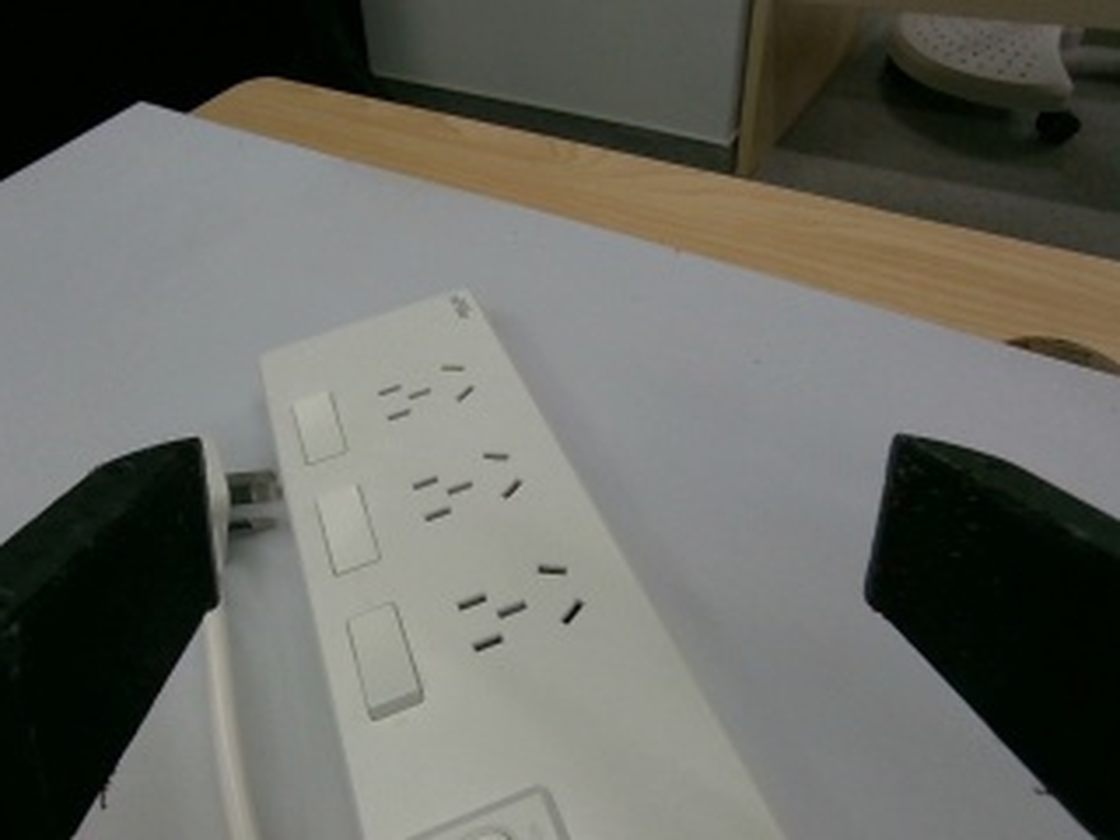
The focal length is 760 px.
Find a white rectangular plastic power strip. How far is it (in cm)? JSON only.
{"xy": [470, 579], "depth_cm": 20.8}
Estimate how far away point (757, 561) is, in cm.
22.7
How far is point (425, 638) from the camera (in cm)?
19.8
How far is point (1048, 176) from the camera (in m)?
1.298
